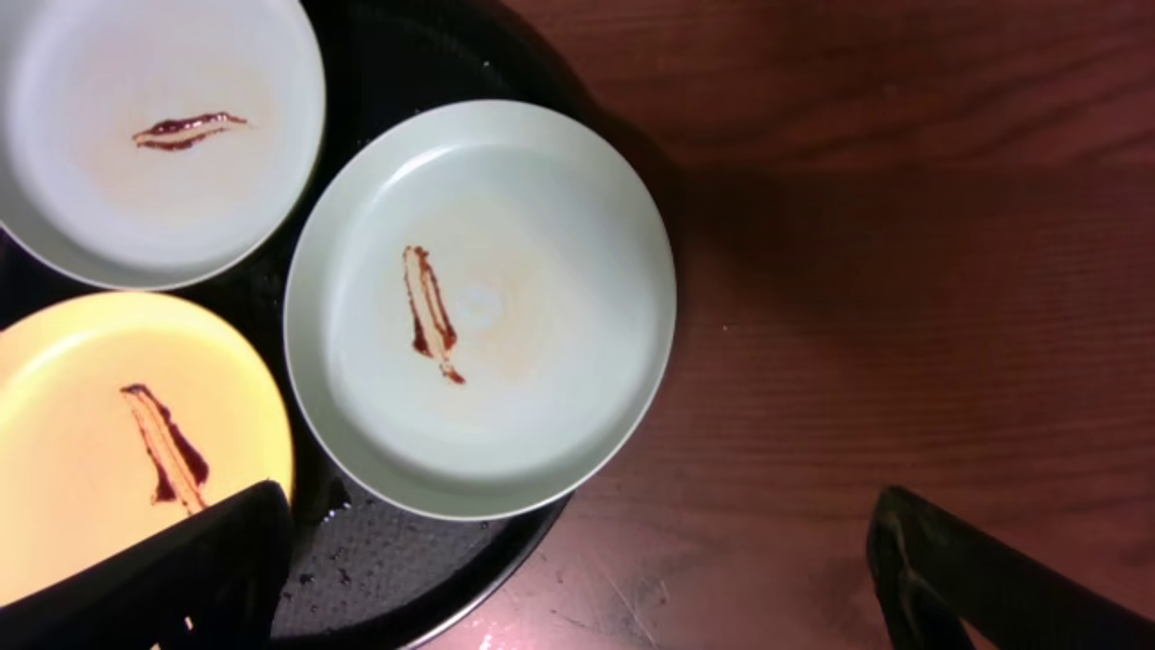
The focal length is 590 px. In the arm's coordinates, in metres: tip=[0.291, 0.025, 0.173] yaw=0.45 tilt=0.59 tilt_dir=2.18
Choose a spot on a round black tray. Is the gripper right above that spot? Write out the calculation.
Round black tray: pixel (394, 569)
Where the gripper would land: (609, 463)
Error right in the image ≈ -0.103 m
Error up in the image ≈ -0.055 m
Image right, in the arm's axes = (cos(yaw), sin(yaw)) = (cos(0.45), sin(0.45)) = (0.900, 0.435)
Image up, in the arm's axes = (-sin(yaw), cos(yaw)) = (-0.435, 0.900)
Move = error right · image right + error up · image up = -0.103 · (0.900, 0.435) + (-0.055) · (-0.435, 0.900) = (-0.069, -0.094) m
Target = tip + move = (0.291, 0.025) + (-0.069, -0.094) = (0.222, -0.069) m
Length of the move = √((-0.069)² + (-0.094)²) = 0.117 m
Lined up (within 0.02 m)? 0.117 ≥ 0.02, so no
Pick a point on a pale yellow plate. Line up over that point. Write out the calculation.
Pale yellow plate: pixel (101, 477)
Where the gripper would land: (609, 463)
Error right in the image ≈ -0.251 m
Error up in the image ≈ -0.015 m
Image right, in the arm's axes = (cos(yaw), sin(yaw)) = (cos(0.45), sin(0.45)) = (0.900, 0.435)
Image up, in the arm's axes = (-sin(yaw), cos(yaw)) = (-0.435, 0.900)
Move = error right · image right + error up · image up = -0.251 · (0.900, 0.435) + (-0.015) · (-0.435, 0.900) = (-0.219, -0.123) m
Target = tip + move = (0.291, 0.025) + (-0.219, -0.123) = (0.072, -0.098) m
Length of the move = √((-0.219)² + (-0.123)²) = 0.251 m
Lined up before the move (within 0.02 m)? 0.251 ≥ 0.02, so no
